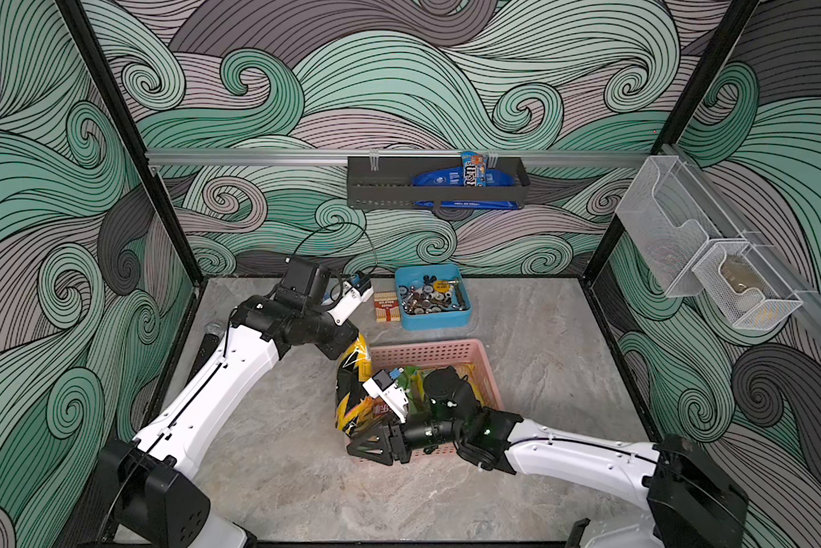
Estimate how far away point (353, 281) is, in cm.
68.4
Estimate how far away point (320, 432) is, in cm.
92.7
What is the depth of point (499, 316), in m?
1.144
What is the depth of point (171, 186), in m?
1.055
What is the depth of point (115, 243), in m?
0.896
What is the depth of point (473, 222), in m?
1.144
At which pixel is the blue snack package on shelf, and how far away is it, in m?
(473, 172), 0.915 m
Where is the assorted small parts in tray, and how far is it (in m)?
(434, 296), 1.173 m
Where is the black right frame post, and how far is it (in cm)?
(605, 238), 115.6 cm
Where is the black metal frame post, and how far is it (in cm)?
(150, 184), 100.3 cm
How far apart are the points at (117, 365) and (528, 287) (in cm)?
107.6
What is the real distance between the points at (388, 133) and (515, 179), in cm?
31.4
